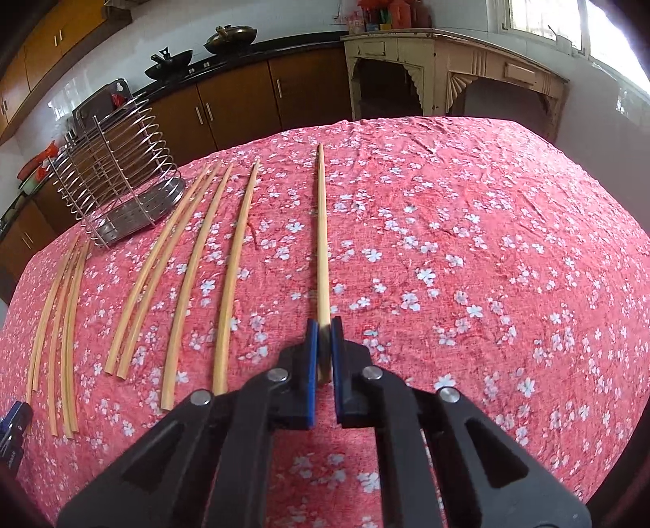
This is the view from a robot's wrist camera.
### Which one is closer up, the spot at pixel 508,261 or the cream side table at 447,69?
spot at pixel 508,261

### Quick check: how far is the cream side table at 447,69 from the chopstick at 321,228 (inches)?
25.2

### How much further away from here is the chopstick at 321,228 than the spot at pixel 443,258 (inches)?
1.0

